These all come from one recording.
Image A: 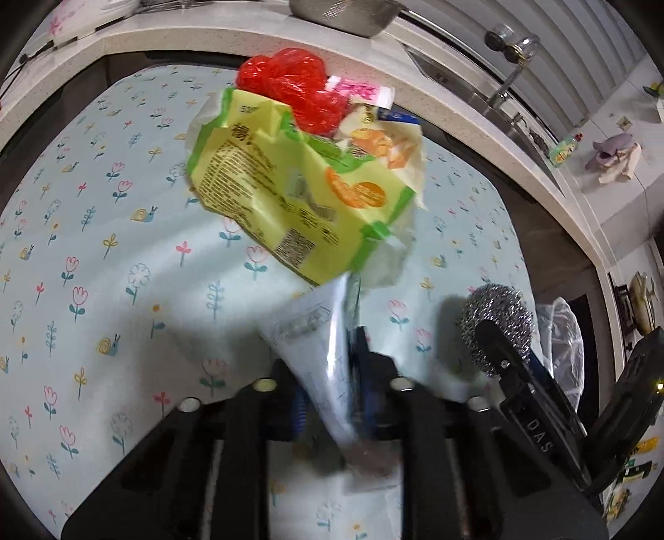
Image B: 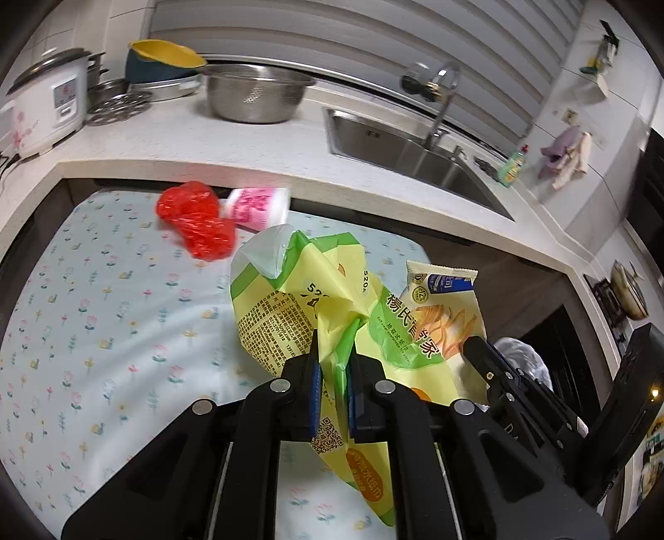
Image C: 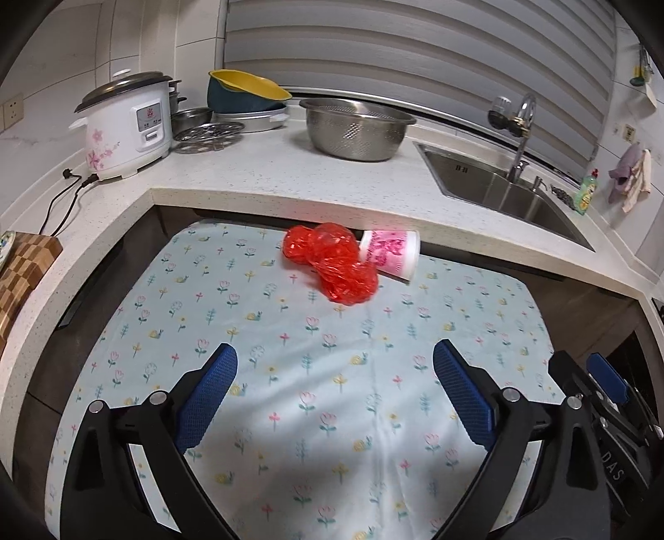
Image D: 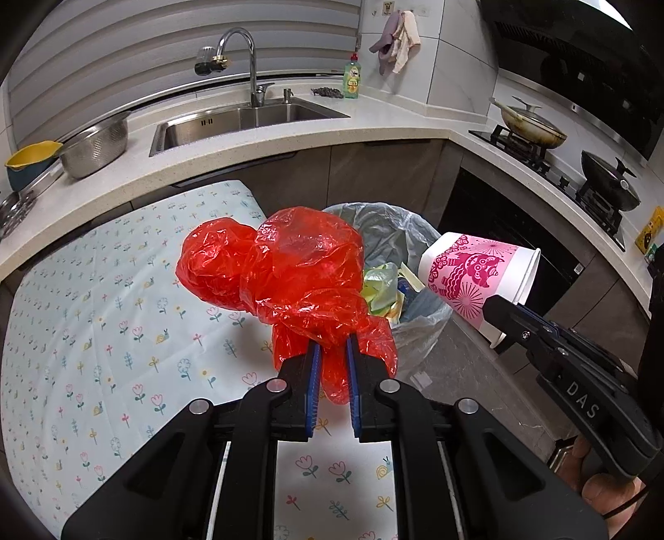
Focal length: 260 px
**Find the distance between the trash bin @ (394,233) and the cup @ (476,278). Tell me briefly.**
Around 0.315m, point to point.

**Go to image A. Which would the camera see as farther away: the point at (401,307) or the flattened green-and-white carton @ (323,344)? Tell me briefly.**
That's the point at (401,307).

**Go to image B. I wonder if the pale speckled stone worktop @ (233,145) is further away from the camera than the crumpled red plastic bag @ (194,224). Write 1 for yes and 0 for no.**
1

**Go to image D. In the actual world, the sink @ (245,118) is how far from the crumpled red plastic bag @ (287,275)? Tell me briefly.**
Around 0.977m, point to point.

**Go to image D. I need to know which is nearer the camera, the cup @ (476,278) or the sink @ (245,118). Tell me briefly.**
The nearer one is the cup.

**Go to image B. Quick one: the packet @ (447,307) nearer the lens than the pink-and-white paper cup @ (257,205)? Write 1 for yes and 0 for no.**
1

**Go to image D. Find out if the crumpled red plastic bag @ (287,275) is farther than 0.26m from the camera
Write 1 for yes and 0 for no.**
0

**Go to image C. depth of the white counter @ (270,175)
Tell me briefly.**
Around 0.430m.

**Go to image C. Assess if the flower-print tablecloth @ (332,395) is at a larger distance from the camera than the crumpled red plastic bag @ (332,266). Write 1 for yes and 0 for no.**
0

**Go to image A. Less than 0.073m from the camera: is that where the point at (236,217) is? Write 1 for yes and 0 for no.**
0

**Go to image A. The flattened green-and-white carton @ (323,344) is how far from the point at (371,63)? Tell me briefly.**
I'd say 0.363m.

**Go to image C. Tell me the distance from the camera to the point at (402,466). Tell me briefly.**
0.185m, roughly.

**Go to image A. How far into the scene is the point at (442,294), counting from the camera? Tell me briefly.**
I'd say 0.211m.

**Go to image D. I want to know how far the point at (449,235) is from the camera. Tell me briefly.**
Estimated at 0.194m.

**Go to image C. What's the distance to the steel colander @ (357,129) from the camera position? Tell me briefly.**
0.462m, roughly.

